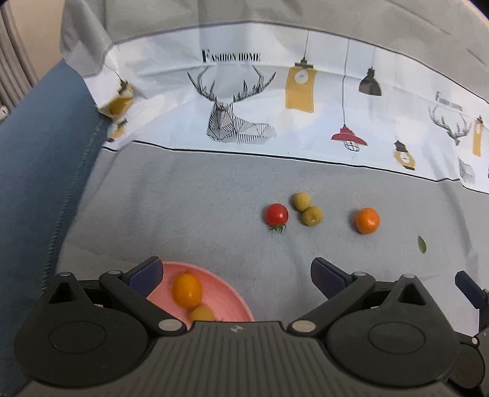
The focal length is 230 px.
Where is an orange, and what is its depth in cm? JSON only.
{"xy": [367, 219], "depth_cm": 28.3}
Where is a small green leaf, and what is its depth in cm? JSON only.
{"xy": [421, 244], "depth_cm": 28.6}
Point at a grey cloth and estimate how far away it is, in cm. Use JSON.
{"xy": [196, 208], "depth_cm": 31.8}
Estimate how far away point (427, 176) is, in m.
0.354
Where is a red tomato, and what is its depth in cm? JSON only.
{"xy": [277, 214], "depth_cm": 29.8}
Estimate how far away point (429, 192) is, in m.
0.336
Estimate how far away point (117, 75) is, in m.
0.328
